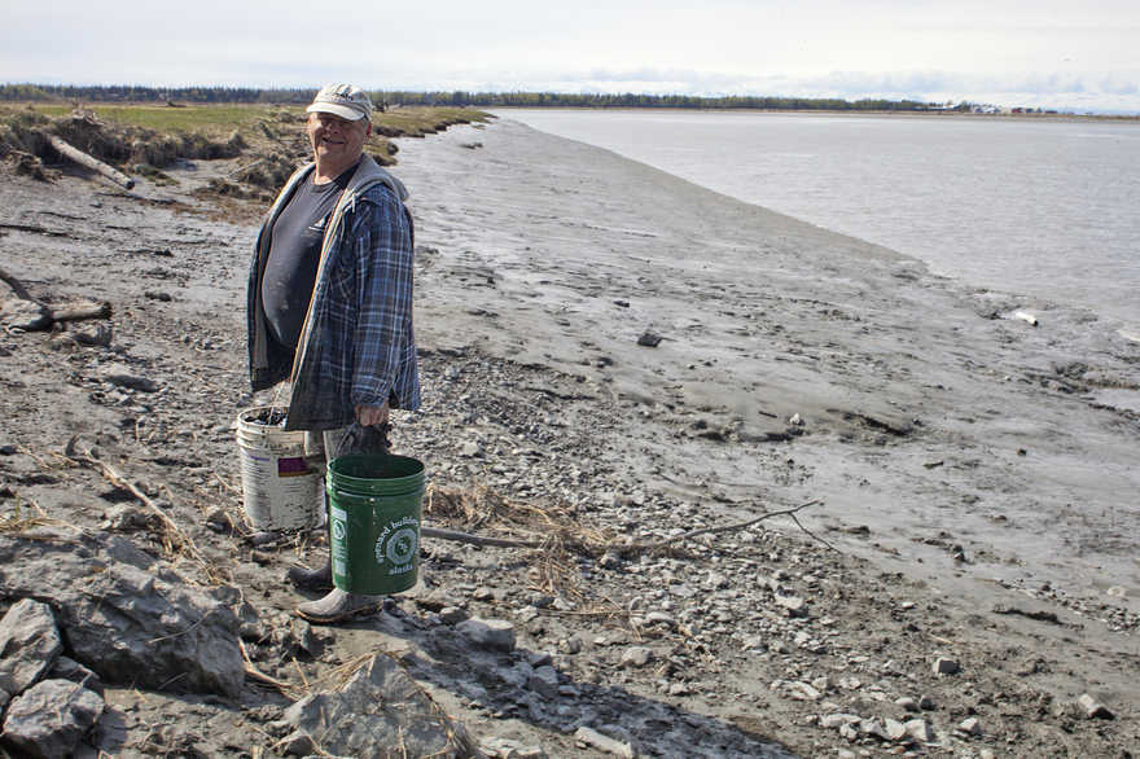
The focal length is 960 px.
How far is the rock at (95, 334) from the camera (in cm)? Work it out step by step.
Edges: (71, 335), (113, 335)
Physical span ≈ 34.8 cm
Apparent span = 113 - 71 = 42 px
Distance = focal length * physical span / apparent span = 960 * 34.8 / 42 = 795.4 cm
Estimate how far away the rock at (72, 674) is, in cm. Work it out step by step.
Edges: (47, 672), (103, 691)
Physical span ≈ 21.5 cm
Apparent span = sqrt((103 - 47)^2 + (691 - 672)^2) = 59 px
Distance = focal length * physical span / apparent span = 960 * 21.5 / 59 = 349.8 cm
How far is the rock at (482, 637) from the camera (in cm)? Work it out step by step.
Edges: (456, 631), (517, 638)
Physical span ≈ 31.3 cm
Apparent span = sqrt((517 - 456)^2 + (638 - 631)^2) = 61 px
Distance = focal length * physical span / apparent span = 960 * 31.3 / 61 = 492.6 cm
